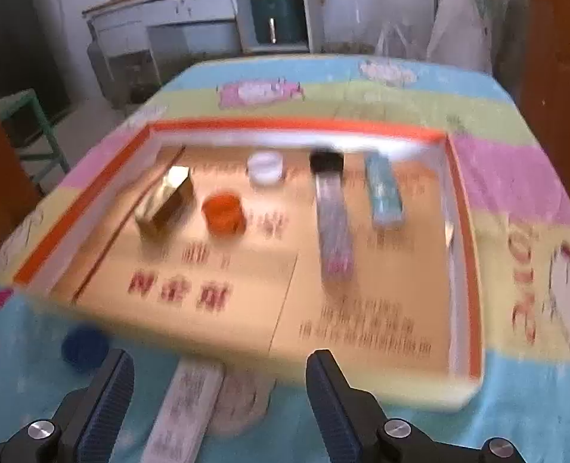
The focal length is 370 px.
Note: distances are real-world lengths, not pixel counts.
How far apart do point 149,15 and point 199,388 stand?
6.157ft

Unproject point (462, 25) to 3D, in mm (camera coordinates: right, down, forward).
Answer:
(680, -753, 1088)

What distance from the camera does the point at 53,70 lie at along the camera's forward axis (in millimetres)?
2224

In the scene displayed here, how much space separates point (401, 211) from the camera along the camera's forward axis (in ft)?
0.82

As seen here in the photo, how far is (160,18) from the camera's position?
1526 mm

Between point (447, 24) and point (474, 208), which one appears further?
point (447, 24)

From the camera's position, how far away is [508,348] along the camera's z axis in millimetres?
184

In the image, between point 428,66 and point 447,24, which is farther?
point 447,24

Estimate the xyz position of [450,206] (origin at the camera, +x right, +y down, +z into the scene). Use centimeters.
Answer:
(12.6, -2.0, 26.0)

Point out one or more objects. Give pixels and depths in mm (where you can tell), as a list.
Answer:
- tablecloth (528, 425)
- flat white box (179, 431): 156 mm

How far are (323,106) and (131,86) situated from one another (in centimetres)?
189.5

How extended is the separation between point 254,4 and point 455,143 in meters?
1.55

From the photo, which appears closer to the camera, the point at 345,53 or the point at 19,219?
the point at 19,219

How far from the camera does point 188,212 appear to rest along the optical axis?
0.949 feet

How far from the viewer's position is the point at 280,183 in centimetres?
30.6

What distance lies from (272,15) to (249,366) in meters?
1.73

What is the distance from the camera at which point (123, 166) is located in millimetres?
328

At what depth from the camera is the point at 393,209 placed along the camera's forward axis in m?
0.25
